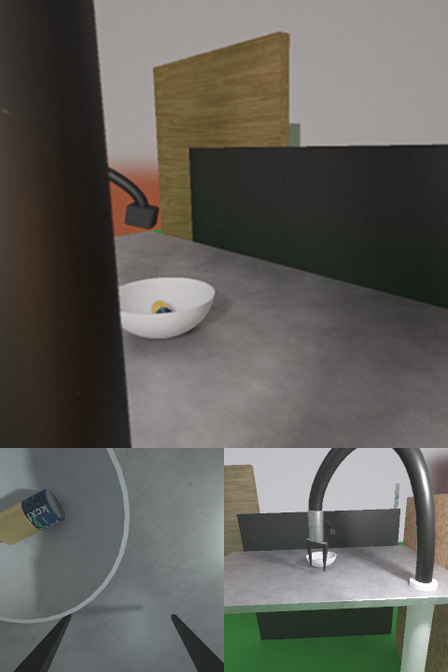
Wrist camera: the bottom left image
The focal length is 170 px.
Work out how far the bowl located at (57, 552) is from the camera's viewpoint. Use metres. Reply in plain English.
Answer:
Seen from the camera, the bowl located at (57, 552) lies at a depth of 0.162 metres.
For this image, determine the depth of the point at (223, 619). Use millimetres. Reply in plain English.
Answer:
The point at (223, 619) is at a depth of 171 millimetres.
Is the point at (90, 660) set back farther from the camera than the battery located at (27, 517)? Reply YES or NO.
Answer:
YES
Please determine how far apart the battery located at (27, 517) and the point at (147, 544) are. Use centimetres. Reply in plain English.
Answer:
Straight-line distance, the battery located at (27, 517) to the point at (147, 544): 10.1 centimetres.
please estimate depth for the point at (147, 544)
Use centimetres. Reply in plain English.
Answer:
From where the picture was taken, the point at (147, 544) is about 15.9 centimetres away.
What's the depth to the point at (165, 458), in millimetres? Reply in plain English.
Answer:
From the viewpoint of this photo, the point at (165, 458) is 141 millimetres away.
